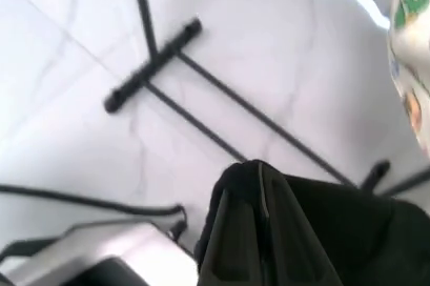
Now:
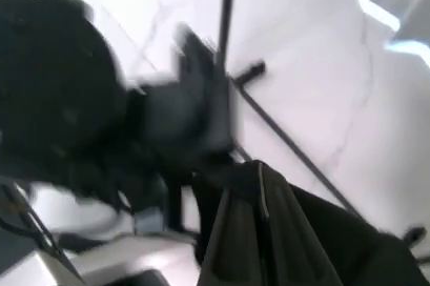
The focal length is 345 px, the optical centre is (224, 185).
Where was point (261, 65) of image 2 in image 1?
[195, 23]
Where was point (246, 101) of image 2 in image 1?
[187, 64]
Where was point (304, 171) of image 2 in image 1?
[260, 129]
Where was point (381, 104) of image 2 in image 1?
[326, 42]
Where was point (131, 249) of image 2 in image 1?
[87, 240]
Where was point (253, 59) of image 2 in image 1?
[185, 18]
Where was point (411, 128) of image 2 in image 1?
[361, 61]
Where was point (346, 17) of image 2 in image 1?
out of view
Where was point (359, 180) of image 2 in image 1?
[316, 125]
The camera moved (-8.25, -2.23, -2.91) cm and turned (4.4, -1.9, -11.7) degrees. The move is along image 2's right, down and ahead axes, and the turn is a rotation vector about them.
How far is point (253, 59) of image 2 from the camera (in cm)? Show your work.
Match in image 1: (185, 18)
Lens distortion: small
Corrected for the turn = (185, 18) rotated by (-4.4, 1.9, 11.7) degrees = (228, 47)
Parallax in x = 228 - 253 = -25 px
Pixels from centre = 228 - 224 = 4 px
Depth = (focal length × move right - pixels from centre × move ahead) / parallax = (345 × (-8.25) - 4 × (-2.91)) / (-25) = (-2846.25 - (-11.64)) / (-25) = -2834.61 / (-25) = 113.4 cm
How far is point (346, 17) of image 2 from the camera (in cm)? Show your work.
Match in image 1: out of view, so can't triangulate
Depth ≈ 124.0 cm
